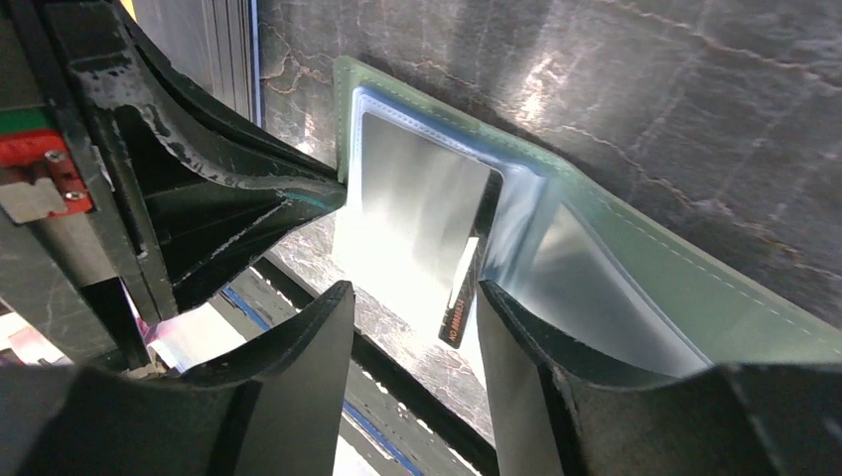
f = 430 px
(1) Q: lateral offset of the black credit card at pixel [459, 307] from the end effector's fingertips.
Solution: 1.7 cm right
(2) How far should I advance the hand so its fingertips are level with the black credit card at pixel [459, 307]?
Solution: 0.6 cm
